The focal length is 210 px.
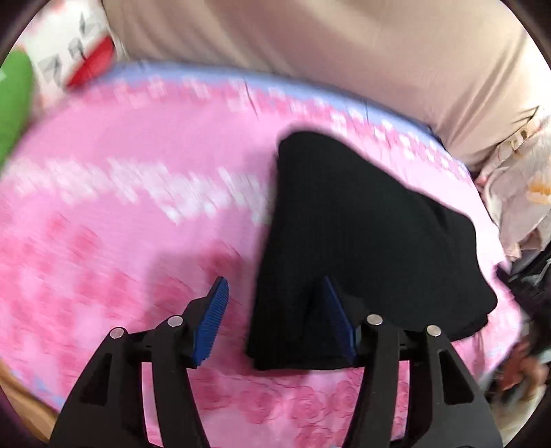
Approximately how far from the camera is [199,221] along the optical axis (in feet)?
0.61

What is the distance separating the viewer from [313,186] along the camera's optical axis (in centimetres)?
17.4

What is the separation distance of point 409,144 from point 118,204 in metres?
0.58

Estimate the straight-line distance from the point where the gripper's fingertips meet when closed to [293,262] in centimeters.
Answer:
1.8

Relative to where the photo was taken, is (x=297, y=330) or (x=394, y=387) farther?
(x=297, y=330)

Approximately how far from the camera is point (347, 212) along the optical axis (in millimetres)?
164

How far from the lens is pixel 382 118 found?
464 millimetres

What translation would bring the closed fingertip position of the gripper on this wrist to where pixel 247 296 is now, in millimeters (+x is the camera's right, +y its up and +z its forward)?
(-21, -21, 29)

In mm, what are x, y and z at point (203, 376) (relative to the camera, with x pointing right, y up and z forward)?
(-50, -106, 115)

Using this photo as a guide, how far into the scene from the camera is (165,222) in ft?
0.58

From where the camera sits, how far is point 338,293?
9.4 cm

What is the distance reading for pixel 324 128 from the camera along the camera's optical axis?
0.35 metres

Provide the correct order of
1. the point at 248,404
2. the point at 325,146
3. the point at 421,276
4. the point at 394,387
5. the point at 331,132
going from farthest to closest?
the point at 331,132 → the point at 325,146 → the point at 421,276 → the point at 248,404 → the point at 394,387

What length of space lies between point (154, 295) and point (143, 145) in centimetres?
19.4

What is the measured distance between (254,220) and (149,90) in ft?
1.26

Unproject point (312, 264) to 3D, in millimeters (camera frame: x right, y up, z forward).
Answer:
(26, -27, 139)

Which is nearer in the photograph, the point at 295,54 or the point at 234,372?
the point at 234,372

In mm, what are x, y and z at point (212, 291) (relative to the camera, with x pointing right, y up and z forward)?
(-31, -33, 100)

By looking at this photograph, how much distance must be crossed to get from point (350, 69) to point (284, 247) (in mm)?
455

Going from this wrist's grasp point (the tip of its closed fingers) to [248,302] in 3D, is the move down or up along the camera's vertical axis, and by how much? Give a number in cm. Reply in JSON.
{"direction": "down", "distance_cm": 2.5}

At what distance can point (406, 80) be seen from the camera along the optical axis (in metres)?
0.34

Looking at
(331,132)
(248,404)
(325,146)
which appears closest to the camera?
(248,404)

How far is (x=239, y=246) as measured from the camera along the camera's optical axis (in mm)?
181

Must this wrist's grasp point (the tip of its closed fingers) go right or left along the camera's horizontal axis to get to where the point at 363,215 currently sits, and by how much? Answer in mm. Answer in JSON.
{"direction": "right", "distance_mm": 74}

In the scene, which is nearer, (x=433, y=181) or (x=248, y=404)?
(x=248, y=404)

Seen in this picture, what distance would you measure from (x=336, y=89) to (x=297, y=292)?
0.53m

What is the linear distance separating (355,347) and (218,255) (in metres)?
0.14
